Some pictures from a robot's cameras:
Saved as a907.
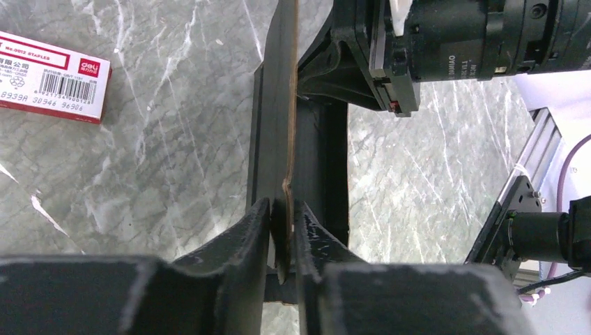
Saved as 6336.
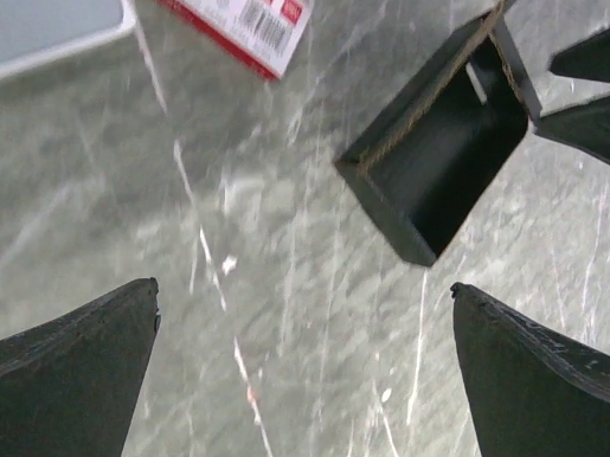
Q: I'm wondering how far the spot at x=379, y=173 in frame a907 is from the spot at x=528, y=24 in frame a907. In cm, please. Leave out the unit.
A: 19.3
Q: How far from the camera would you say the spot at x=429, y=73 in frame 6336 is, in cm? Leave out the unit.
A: 29.6
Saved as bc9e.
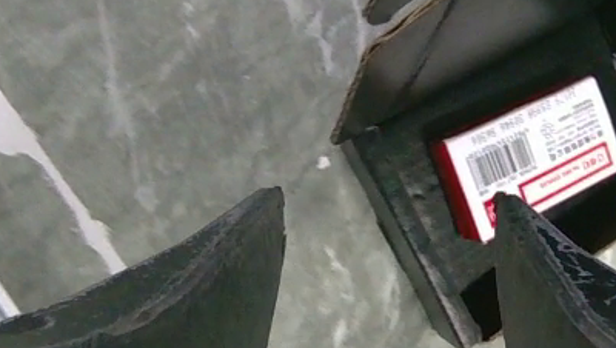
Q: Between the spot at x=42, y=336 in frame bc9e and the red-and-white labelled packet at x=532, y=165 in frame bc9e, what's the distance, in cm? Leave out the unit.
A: 19.1
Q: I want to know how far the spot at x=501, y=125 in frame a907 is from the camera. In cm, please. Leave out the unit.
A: 45.9
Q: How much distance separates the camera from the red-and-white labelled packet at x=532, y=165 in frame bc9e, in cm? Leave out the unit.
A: 23.4
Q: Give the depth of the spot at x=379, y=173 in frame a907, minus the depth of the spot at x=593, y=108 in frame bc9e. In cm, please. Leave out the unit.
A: 7.1
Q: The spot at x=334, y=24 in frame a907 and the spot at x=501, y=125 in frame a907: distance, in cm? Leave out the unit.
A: 43.9
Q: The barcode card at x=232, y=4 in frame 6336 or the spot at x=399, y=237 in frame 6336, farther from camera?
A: spot at x=399, y=237 in frame 6336
